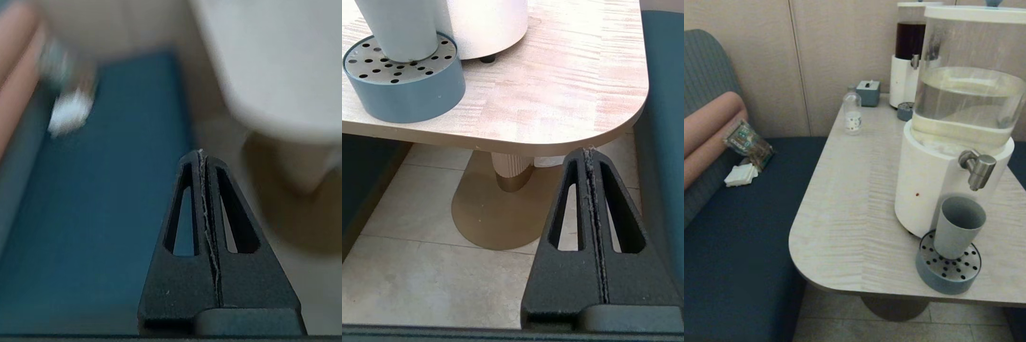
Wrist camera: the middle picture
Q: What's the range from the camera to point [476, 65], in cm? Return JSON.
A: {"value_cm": 43.2}
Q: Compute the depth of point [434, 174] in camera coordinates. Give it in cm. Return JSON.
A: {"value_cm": 127.3}
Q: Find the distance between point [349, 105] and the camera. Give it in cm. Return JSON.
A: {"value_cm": 38.3}
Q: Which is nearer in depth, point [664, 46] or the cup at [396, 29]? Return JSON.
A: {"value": "cup at [396, 29]"}
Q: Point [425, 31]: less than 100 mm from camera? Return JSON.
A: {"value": false}
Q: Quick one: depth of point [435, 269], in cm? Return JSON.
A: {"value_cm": 102.2}
